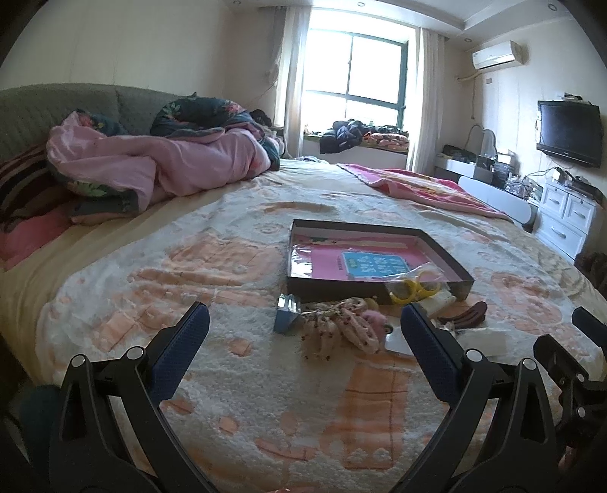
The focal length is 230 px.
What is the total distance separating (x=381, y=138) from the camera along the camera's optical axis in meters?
2.709

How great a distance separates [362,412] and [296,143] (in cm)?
280.4

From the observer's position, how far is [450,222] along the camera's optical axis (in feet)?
2.284

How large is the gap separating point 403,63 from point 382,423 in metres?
4.175

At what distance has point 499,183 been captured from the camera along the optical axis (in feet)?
5.682

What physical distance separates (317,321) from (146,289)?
24.5 centimetres

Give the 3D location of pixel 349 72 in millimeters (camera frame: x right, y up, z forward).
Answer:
(710, 2555, 2800)

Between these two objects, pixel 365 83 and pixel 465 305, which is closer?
pixel 465 305

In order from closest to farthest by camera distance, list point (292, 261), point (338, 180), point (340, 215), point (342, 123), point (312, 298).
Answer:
1. point (312, 298)
2. point (292, 261)
3. point (340, 215)
4. point (338, 180)
5. point (342, 123)

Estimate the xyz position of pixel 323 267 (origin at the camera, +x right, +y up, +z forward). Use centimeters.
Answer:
(3.4, -4.2, 38.8)

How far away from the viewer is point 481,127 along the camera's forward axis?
2.055m

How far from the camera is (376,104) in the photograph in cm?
298.6

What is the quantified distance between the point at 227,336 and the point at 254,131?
1160 mm

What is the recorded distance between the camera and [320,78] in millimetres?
2822

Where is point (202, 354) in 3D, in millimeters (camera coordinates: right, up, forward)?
(-101, -113, 200)

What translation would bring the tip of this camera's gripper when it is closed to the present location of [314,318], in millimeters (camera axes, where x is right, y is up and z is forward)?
(12, -42, 94)

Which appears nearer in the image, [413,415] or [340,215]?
[413,415]

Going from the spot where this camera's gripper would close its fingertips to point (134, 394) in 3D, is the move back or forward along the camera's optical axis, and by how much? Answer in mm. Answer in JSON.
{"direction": "back", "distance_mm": 88}

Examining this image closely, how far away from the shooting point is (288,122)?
2488 millimetres

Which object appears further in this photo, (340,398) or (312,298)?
(312,298)

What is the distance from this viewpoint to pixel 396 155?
2746 mm

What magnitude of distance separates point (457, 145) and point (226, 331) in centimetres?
350.2

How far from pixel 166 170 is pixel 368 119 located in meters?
3.205

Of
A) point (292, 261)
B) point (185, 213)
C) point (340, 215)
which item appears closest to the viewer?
point (292, 261)

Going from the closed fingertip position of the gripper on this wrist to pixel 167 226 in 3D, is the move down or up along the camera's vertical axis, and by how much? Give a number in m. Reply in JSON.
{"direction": "up", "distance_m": 0.071}

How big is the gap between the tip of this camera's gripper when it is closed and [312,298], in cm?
17.3

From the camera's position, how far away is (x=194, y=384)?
167 millimetres
